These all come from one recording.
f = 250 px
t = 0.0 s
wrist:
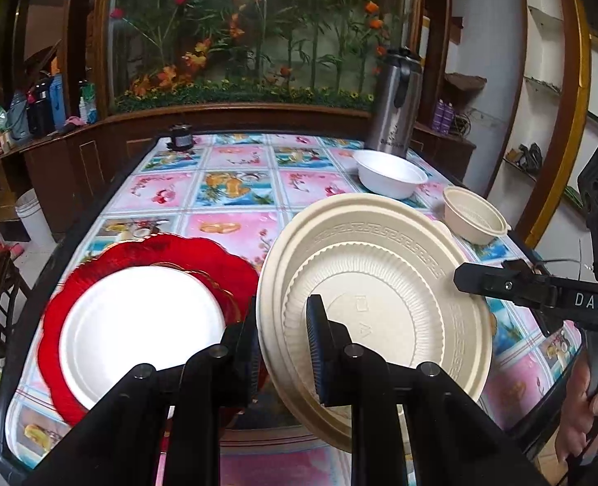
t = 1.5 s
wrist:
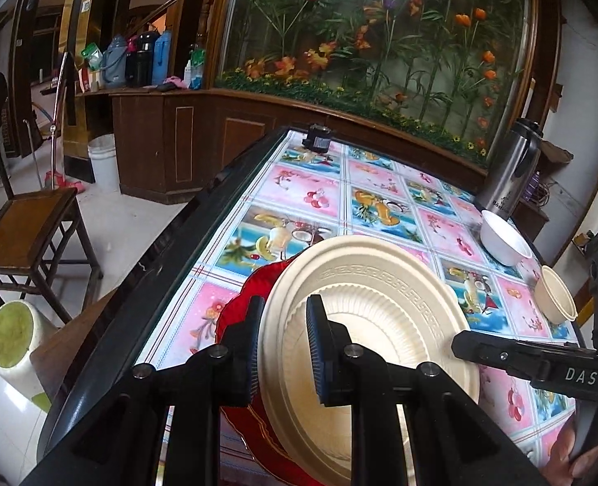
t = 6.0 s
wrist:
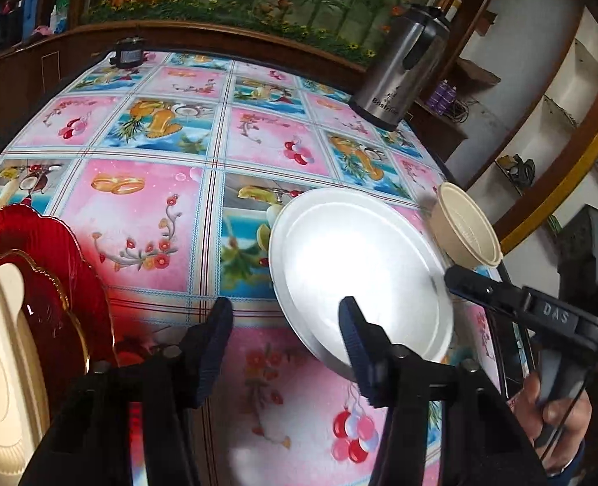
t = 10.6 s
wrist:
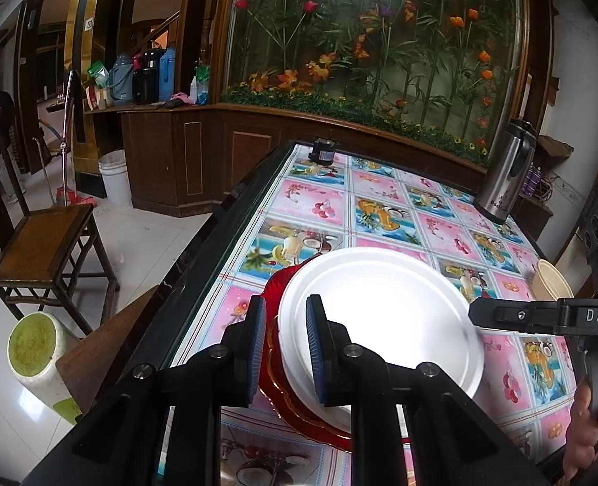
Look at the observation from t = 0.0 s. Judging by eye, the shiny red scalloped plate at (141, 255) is 21.4 centimetres from the camera.
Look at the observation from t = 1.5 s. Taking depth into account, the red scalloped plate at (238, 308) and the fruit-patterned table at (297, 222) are 18.8 centimetres apart.
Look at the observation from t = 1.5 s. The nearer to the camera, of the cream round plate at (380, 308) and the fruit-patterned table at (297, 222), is the cream round plate.
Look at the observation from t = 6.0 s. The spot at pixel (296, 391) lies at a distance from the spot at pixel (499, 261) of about 32.2 centimetres.
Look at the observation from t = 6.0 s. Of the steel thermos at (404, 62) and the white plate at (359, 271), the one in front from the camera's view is the white plate.
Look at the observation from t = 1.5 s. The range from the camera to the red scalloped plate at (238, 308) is 16.8 centimetres.
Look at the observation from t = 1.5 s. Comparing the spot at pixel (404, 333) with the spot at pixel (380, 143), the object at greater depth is the spot at pixel (380, 143).
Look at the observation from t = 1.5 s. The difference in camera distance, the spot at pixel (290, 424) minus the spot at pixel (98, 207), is -121.2 centimetres.
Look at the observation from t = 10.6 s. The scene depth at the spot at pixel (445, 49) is 94.1 centimetres.
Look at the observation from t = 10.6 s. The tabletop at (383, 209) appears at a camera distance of 48.6 centimetres.
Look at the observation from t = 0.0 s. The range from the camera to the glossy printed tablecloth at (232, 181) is 43.0 centimetres.
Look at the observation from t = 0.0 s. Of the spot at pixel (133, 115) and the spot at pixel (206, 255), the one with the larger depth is the spot at pixel (133, 115).
